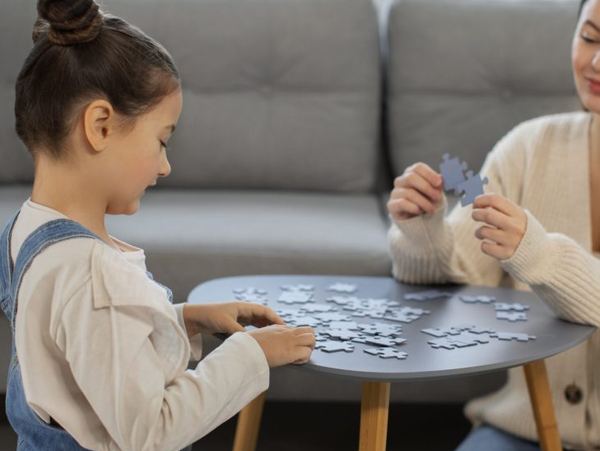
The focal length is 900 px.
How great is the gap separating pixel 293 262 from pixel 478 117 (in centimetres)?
89

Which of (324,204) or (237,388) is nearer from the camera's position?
(237,388)

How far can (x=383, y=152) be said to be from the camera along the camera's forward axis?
2909 millimetres

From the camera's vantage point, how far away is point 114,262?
40.8 inches

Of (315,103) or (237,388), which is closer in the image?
(237,388)

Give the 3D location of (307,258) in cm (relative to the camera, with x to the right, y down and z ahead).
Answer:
(2, 8, 208)

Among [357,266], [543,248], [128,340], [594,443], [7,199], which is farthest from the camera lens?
[7,199]

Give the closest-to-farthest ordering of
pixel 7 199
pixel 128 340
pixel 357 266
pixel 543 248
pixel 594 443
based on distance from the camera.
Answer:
pixel 128 340 → pixel 543 248 → pixel 594 443 → pixel 357 266 → pixel 7 199

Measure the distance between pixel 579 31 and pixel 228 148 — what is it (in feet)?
3.97

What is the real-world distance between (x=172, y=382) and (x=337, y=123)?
1.69 m

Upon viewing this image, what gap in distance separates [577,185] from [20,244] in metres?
1.12

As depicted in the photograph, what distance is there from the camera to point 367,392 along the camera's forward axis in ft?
4.01

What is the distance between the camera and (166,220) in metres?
2.25

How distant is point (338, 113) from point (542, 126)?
36.3 inches

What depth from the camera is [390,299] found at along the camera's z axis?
4.98ft

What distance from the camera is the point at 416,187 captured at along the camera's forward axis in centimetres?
155

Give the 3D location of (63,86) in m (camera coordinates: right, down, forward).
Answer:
(-0.27, -0.16, 1.06)

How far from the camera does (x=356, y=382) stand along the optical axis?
2.11 metres

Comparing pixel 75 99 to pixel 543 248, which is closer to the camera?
pixel 75 99

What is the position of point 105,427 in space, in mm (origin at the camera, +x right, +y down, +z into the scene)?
(-220, 229, 1041)

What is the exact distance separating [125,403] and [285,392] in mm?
1181

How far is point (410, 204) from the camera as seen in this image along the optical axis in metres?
1.56

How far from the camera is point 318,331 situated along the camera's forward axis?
51.4 inches
